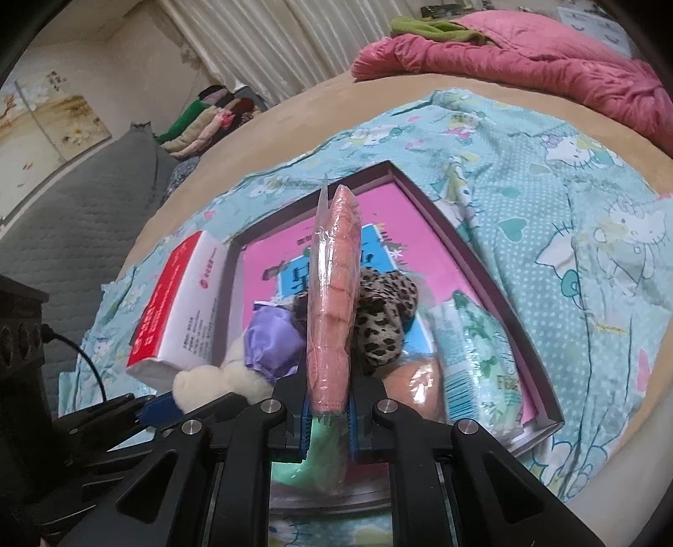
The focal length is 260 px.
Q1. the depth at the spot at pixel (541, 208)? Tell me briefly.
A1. It's roughly 171mm from the lens.

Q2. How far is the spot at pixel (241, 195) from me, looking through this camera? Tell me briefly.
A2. It's 518mm away.

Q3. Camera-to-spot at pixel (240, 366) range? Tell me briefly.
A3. Roughly 139mm from the viewpoint.

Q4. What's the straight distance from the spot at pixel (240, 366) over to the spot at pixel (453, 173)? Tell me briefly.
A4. Somewhere around 252mm.

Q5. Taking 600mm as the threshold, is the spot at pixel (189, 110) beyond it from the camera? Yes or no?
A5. Yes.

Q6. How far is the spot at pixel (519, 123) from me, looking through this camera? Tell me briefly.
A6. Roughly 239mm from the viewpoint.

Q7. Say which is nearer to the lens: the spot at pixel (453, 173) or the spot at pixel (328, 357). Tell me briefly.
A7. the spot at pixel (328, 357)

